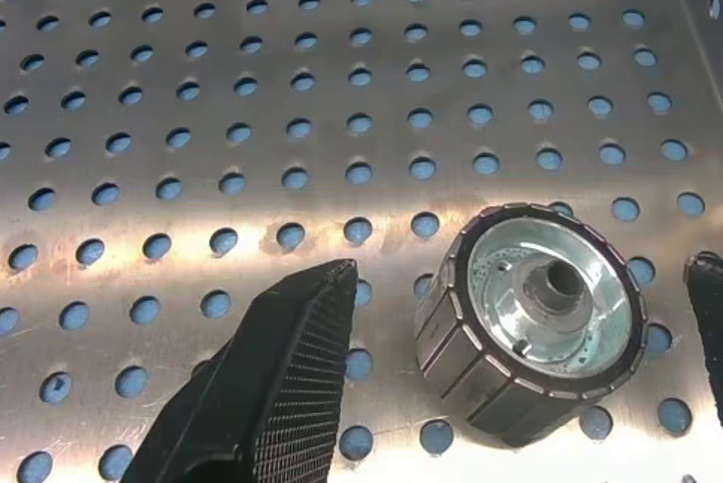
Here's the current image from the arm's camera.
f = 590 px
Nearer to camera: the perforated steel tray, or the ribbed metal roller?
Answer: the ribbed metal roller
I'm curious how wide the ribbed metal roller is.
Answer: 3.5 cm
